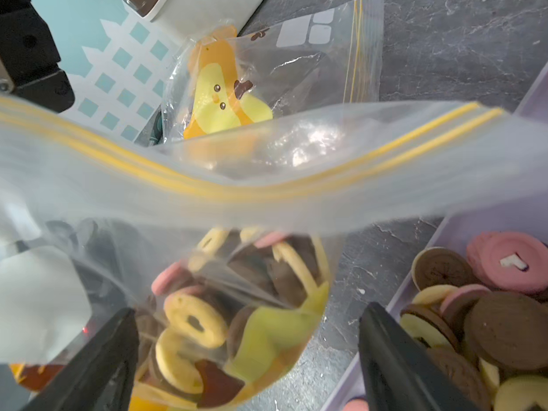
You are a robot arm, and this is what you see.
tool-frame move to the ziploc bag seen at 308,63 ... 2.3 in right, 1.6 in up, 8.9 in forward
